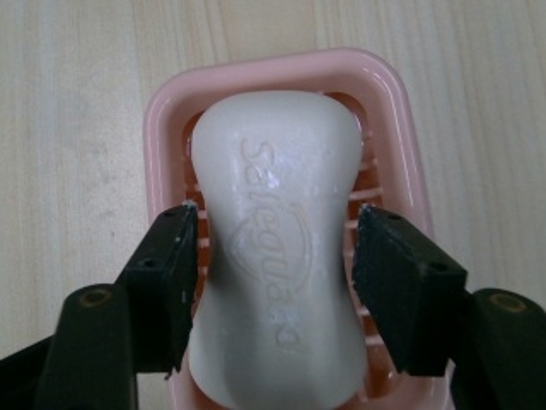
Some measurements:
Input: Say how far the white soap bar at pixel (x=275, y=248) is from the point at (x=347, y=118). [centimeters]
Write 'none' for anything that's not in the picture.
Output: 3.5
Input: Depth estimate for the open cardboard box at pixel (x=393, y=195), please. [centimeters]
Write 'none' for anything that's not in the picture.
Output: none
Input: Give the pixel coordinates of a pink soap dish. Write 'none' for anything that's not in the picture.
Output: (x=161, y=110)
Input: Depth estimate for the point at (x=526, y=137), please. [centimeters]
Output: 14.9
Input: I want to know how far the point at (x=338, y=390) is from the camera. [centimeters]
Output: 8.0
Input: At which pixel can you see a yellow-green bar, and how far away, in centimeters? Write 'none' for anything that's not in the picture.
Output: none
